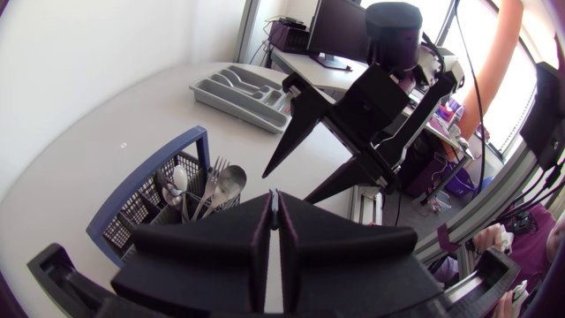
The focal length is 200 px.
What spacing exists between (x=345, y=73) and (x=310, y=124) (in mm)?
1413

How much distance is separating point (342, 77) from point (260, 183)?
44.05 inches

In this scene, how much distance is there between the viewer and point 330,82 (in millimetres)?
1138

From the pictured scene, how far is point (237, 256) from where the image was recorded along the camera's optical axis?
0.124ft

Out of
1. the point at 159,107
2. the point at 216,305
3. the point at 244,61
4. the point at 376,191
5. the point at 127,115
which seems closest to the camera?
the point at 216,305

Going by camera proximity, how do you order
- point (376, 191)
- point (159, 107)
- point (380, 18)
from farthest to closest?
point (159, 107) > point (376, 191) > point (380, 18)

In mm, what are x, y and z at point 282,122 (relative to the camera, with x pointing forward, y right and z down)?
(667, 29, -73)

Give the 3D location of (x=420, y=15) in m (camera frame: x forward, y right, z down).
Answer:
(0.109, 0.125, -0.110)

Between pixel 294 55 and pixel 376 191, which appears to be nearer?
pixel 376 191

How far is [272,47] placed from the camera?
1413 mm

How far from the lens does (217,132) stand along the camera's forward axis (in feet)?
1.883

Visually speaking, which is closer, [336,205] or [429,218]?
[336,205]

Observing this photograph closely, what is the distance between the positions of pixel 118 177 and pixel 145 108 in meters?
0.291

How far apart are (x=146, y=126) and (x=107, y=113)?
192 mm

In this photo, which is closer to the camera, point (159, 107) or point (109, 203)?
point (109, 203)

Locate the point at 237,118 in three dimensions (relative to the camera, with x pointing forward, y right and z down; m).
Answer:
(0.644, -0.122, -0.083)

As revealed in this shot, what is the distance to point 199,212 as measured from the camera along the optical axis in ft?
0.928

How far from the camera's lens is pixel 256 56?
1534 millimetres

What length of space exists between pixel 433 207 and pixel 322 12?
2070mm

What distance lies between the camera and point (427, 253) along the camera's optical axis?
0.173m

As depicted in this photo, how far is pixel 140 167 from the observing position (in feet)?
0.595

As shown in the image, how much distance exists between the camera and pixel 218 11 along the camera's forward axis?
940 millimetres

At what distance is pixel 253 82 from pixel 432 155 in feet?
5.126
